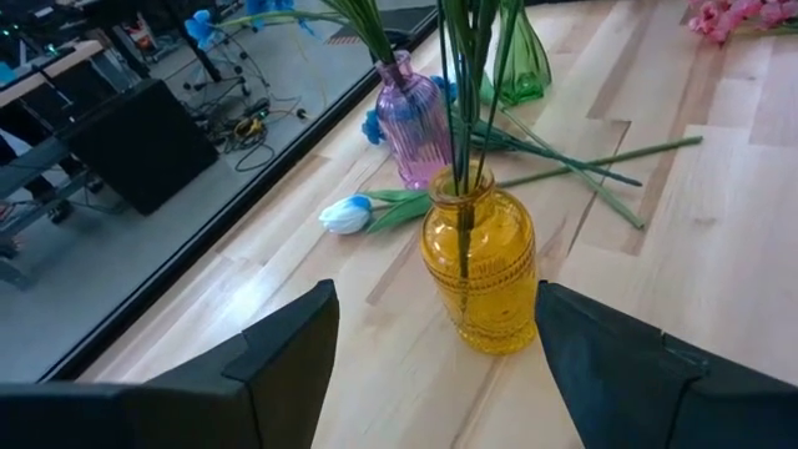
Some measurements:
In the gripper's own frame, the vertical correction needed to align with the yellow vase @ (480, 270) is 4 centimetres down.
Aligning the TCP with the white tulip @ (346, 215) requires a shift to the left.
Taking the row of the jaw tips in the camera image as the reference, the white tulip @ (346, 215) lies above it.
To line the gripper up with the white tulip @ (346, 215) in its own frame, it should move 6 centimetres left and 6 centimetres down.
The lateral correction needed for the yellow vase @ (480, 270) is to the right.
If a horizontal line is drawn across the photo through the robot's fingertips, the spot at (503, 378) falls below it.
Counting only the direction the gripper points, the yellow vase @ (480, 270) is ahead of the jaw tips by 9 centimetres.
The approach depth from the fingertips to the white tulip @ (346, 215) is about 26 centimetres.
